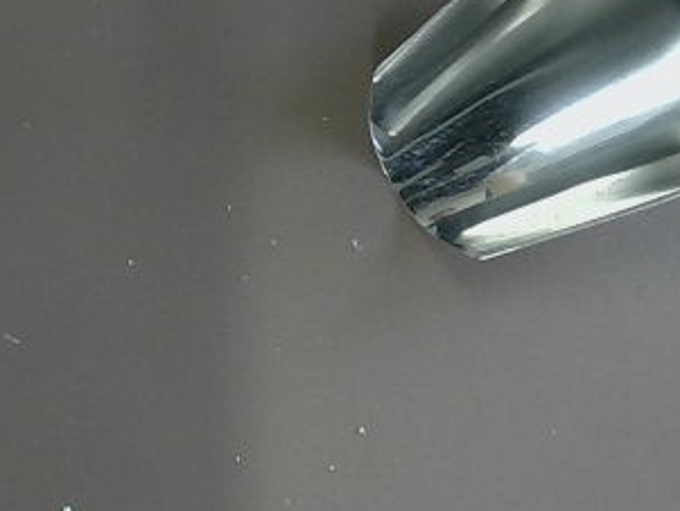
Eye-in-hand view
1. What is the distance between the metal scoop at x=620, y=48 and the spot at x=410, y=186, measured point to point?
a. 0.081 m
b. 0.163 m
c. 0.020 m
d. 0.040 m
a
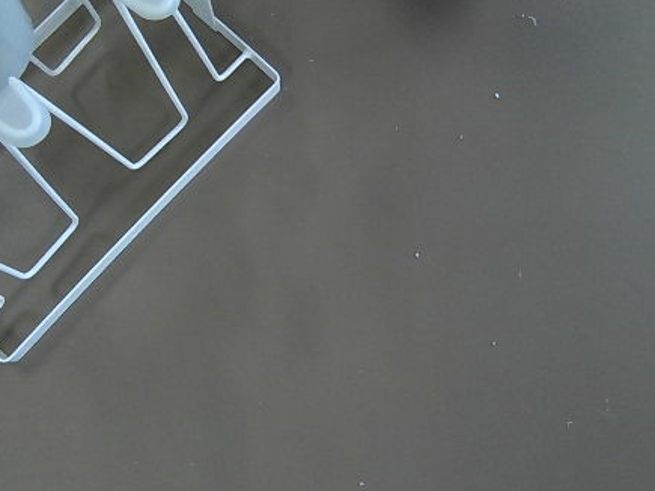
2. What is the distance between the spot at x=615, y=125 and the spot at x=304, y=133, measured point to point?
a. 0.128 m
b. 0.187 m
b
